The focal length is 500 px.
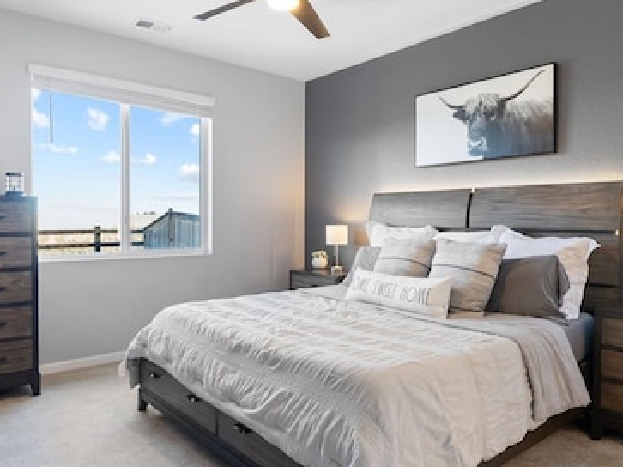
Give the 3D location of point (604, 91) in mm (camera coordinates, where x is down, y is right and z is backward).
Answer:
(-920, 1916, -3175)

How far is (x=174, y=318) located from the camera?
2.95 meters

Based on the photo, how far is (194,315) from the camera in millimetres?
2892

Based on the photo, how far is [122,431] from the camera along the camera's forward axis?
2973mm

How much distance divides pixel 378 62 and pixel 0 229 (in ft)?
11.3

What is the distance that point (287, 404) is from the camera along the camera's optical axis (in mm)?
1999

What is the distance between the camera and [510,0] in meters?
3.56

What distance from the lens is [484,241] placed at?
3215mm

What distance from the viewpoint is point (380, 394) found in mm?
1761

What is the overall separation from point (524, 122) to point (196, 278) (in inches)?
127

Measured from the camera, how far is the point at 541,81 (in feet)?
11.4

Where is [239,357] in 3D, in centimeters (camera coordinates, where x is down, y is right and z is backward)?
(58, -33, -235)

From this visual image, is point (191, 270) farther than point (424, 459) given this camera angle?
Yes

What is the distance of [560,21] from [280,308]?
2.73m

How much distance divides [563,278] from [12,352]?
3641 millimetres

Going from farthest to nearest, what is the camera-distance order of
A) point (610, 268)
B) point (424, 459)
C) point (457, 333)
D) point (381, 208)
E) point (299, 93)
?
point (299, 93), point (381, 208), point (610, 268), point (457, 333), point (424, 459)

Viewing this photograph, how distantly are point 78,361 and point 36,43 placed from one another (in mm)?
2541

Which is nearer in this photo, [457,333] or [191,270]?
[457,333]

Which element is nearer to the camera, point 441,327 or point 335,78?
point 441,327

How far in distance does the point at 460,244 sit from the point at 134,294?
9.58 feet

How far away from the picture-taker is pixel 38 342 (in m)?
3.76

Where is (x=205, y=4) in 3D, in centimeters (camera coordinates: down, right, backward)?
(-167, -76, -370)

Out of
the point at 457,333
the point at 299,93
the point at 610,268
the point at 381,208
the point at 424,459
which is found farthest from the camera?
the point at 299,93
